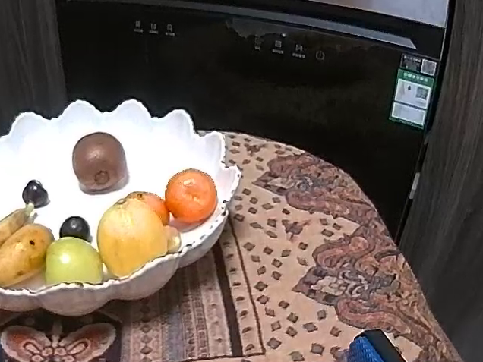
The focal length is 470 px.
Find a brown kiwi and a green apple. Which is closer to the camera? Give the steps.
Brown kiwi: pixel (99, 160), depth ≈ 45.8 cm
Green apple: pixel (74, 262), depth ≈ 34.2 cm
Compare the depths: 34.2 < 45.8
Closer to the camera: green apple
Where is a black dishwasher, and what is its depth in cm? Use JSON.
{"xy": [244, 61], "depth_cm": 59.2}
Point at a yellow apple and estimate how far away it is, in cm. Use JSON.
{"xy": [131, 237], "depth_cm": 34.3}
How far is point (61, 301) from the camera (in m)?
0.301
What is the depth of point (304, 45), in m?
0.533
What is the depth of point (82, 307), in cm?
31.3
